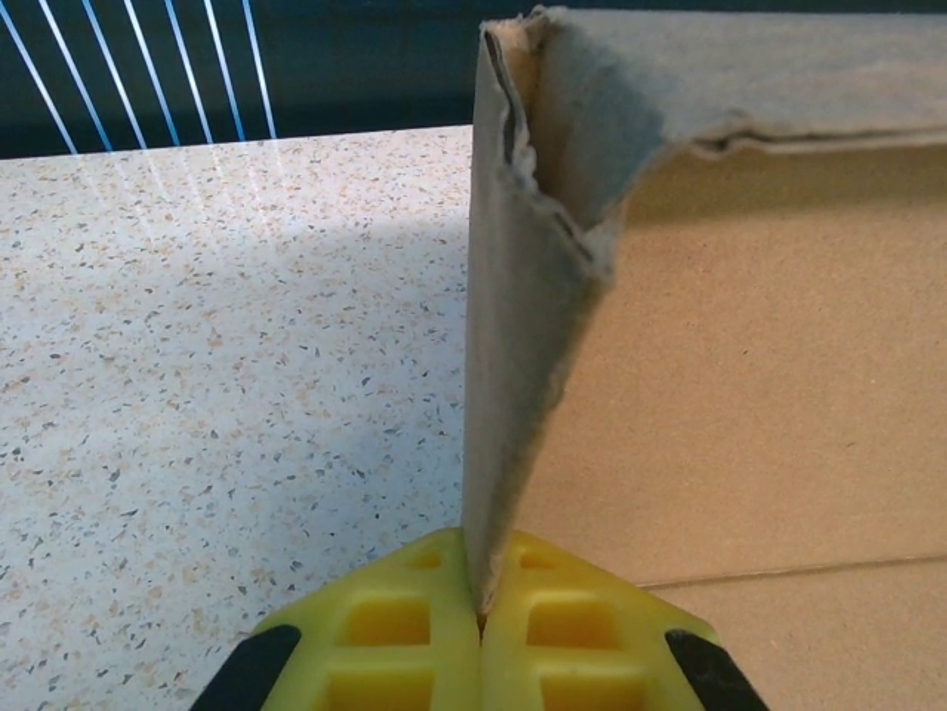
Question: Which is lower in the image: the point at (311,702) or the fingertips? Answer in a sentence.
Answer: In the image, the point at (311,702) appears lower than the fingertips.

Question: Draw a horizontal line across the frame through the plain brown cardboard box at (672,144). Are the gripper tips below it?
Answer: Yes.

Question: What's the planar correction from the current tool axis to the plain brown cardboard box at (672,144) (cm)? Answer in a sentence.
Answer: Relative to where the gripper currently aims, the plain brown cardboard box lies 1.6 cm right and 6.7 cm up.

